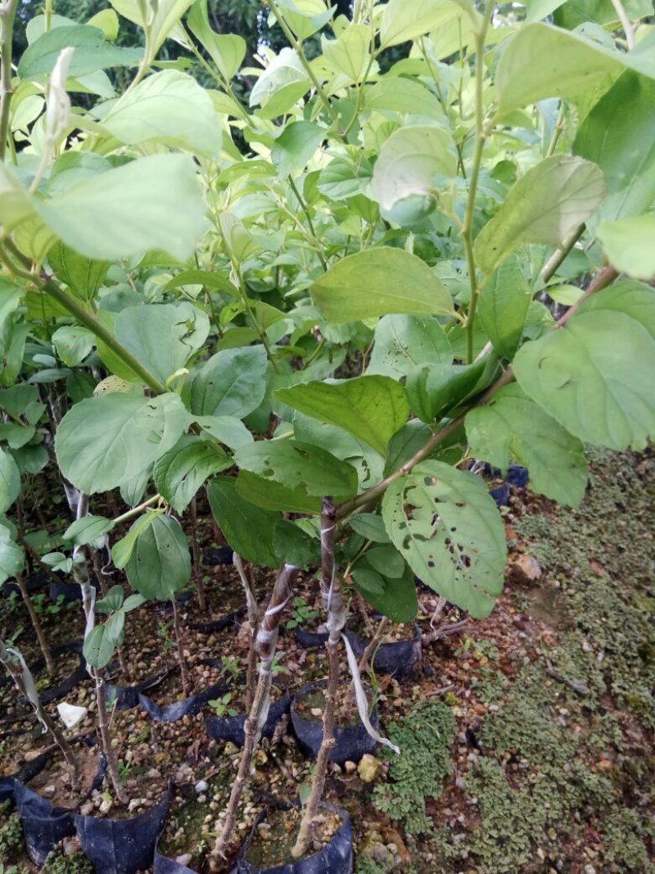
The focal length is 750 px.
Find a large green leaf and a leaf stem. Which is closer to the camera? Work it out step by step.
Large green leaf: at (449, 533), depth: about 40.5 cm
Leaf stem: at (476, 176), depth: about 35.9 cm
Comparison: 35.9 < 40.5
Closer: leaf stem
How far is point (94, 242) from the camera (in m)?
0.26
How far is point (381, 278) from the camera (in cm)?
39.3
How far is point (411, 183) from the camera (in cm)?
37.4
